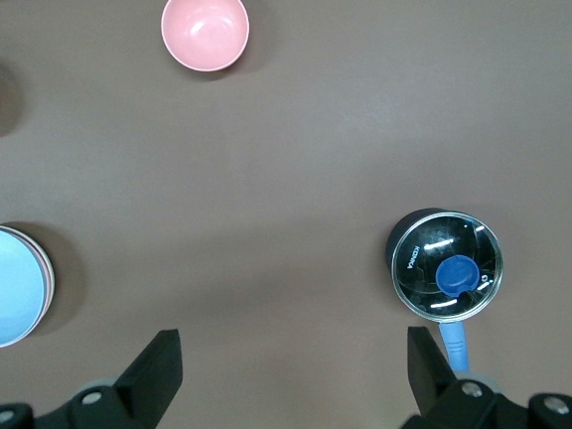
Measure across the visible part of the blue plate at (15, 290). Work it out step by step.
Physical size ≈ 15.7 cm
Edge pixels: (23, 242), (23, 337)
Size in pixels = 337 - 242 = 95 px
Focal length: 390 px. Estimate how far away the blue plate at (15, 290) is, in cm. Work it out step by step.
Distance from the camera = focal length · physical size / size in pixels = 390 · 15.7 / 95 = 64.5 cm
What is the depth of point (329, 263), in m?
0.669
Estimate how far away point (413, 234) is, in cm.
57.1
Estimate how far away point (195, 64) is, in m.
0.613
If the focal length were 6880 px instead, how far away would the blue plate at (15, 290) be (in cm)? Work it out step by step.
Distance from the camera = focal length · physical size / size in pixels = 6880 · 15.7 / 95 = 1137.0 cm
